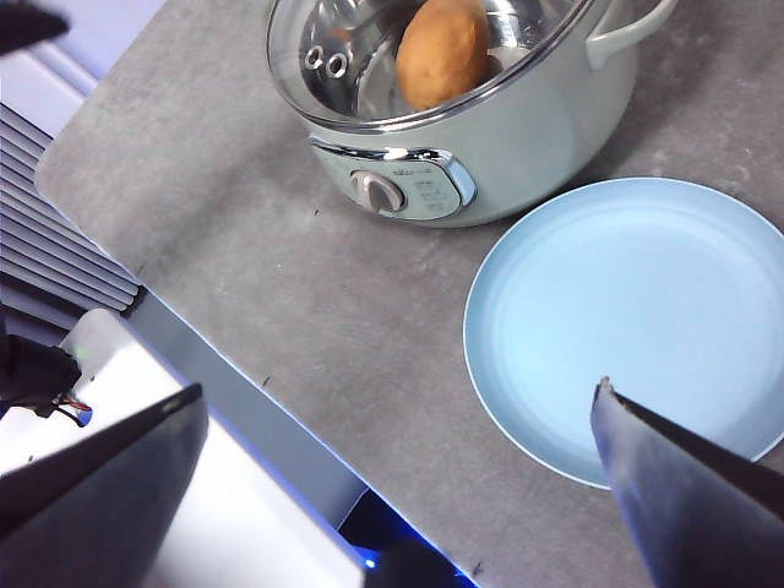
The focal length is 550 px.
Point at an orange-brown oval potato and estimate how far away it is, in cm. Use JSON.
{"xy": [442, 54], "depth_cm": 38.3}
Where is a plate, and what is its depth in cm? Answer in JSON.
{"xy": [643, 282], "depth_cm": 36.2}
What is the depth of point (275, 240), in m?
0.519
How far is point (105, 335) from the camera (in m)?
0.555
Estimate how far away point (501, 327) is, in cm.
38.8
